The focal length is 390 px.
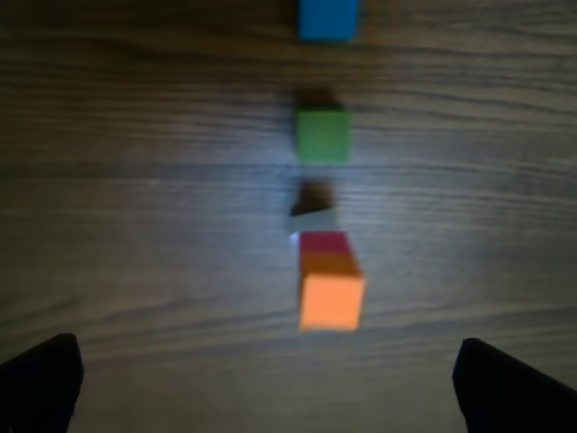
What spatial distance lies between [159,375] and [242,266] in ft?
0.360

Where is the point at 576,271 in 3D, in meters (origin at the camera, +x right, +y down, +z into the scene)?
(0.181, 0.035, 0.257)

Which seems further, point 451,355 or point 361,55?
point 451,355

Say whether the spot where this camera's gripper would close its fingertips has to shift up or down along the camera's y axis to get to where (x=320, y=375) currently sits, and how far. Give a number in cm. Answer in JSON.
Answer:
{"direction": "down", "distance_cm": 7.8}

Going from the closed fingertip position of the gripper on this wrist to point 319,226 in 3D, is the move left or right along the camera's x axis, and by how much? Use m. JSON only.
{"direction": "right", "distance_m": 0.024}

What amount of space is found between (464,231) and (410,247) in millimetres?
33

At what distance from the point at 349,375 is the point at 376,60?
209 millimetres

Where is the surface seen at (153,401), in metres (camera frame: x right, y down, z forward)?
(-0.102, 0.138, 0.285)

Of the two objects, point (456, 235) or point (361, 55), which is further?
point (456, 235)

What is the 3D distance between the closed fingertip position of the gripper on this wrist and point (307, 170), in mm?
146

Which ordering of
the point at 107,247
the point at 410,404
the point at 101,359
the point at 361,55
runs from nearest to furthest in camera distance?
the point at 361,55, the point at 107,247, the point at 101,359, the point at 410,404

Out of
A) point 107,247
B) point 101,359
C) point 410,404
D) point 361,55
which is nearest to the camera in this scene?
point 361,55

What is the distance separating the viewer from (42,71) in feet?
0.667

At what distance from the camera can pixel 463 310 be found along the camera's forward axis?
0.264m

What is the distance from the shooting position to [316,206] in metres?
0.235

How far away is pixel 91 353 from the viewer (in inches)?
10.55

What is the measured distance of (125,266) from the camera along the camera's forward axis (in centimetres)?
24.5

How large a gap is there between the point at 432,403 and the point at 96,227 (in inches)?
10.46

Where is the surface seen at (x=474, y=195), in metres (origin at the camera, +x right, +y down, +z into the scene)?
(0.109, -0.012, 0.236)

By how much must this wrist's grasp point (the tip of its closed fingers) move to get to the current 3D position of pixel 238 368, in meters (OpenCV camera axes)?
(-0.030, 0.073, 0.180)

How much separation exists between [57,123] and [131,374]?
7.10 inches

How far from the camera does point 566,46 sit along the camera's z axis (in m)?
0.210

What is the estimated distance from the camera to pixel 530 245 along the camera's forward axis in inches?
9.81

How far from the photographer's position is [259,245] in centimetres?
24.3

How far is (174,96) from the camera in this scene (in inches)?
8.30

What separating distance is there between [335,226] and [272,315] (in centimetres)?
7.6
